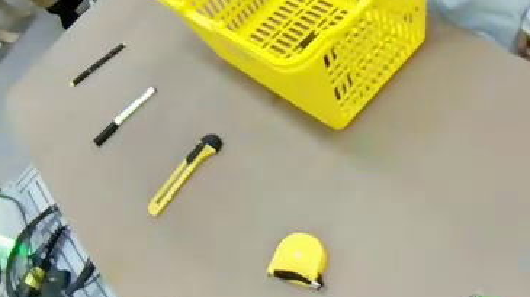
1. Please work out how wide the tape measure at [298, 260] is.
6.1 cm
